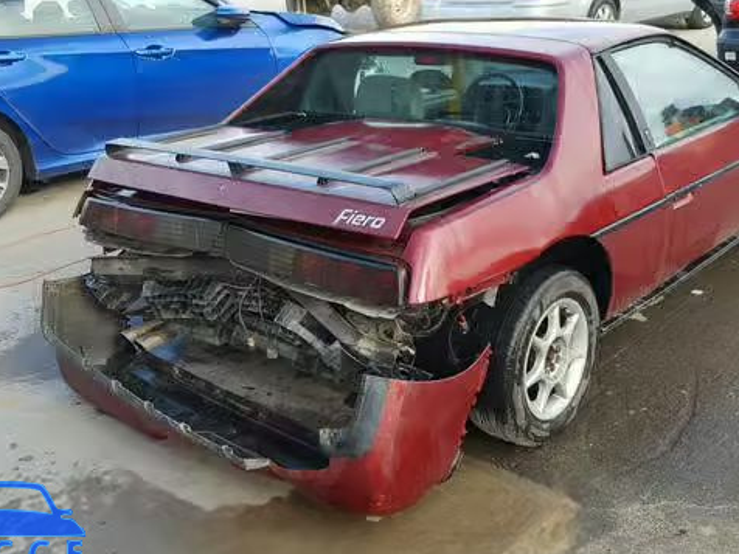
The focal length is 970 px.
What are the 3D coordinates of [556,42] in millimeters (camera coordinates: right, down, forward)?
(754, -945, 3865)

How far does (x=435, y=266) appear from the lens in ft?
9.53

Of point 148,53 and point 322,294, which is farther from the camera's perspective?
point 148,53

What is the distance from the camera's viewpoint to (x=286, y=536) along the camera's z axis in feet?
10.4

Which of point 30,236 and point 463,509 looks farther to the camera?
point 30,236

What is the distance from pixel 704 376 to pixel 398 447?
180 centimetres

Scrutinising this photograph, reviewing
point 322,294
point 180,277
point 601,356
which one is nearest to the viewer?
point 322,294

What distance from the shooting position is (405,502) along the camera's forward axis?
2986 mm

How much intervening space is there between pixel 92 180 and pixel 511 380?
71.4 inches

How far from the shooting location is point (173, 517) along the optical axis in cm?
325

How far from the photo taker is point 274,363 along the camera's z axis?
11.8 ft

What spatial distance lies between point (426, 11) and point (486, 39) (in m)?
8.41

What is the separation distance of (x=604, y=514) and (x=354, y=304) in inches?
43.0

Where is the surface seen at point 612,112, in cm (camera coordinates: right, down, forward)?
(96, -65, 379)

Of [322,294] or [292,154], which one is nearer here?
[322,294]

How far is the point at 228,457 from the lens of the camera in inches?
119

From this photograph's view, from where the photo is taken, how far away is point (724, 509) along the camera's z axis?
10.5ft

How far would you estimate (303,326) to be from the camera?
3219 mm

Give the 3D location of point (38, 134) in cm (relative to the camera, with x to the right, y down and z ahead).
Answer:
(-220, -95, 645)

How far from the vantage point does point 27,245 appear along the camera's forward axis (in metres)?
5.96

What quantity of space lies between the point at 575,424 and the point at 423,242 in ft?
4.08

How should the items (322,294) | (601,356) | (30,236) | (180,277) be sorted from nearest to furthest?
1. (322,294)
2. (180,277)
3. (601,356)
4. (30,236)

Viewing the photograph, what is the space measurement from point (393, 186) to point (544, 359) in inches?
37.0
